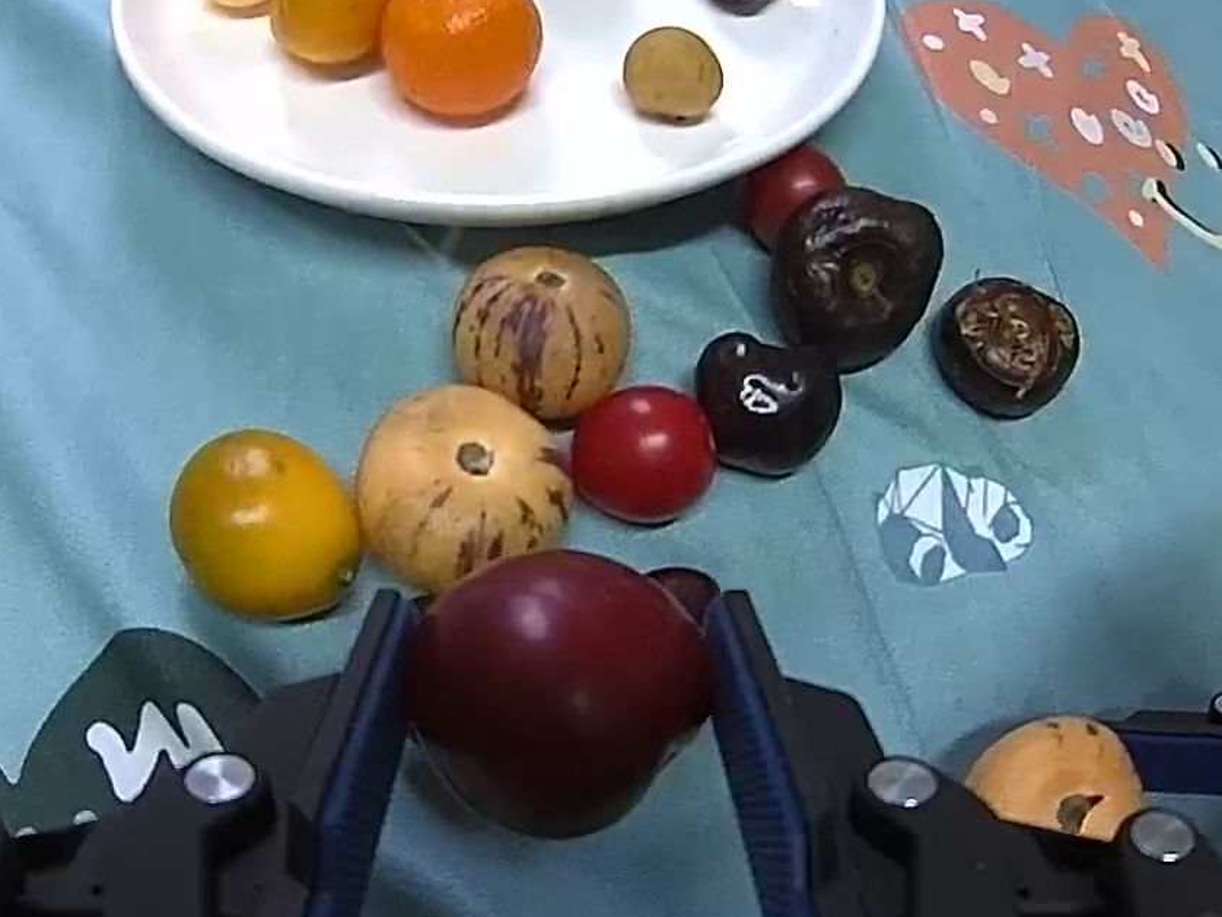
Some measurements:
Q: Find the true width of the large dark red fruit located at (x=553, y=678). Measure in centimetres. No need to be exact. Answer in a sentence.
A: From the image, the width of the large dark red fruit located at (x=553, y=678) is estimated at 4 centimeters.
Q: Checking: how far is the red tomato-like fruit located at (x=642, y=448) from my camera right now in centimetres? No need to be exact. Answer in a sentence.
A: The distance between the lens and the red tomato-like fruit located at (x=642, y=448) is 19 centimeters.
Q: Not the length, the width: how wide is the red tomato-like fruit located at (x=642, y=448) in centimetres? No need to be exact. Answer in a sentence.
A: For the red tomato-like fruit located at (x=642, y=448), the width is 3 centimeters.
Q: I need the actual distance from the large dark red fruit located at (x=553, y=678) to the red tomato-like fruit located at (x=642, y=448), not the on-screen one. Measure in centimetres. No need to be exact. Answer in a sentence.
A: The direct distance between the large dark red fruit located at (x=553, y=678) and the red tomato-like fruit located at (x=642, y=448) works out to 9 centimeters.
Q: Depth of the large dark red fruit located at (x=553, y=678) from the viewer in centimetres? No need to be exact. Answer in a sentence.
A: In this image, the depth of the large dark red fruit located at (x=553, y=678) is roughly 10 centimeters.
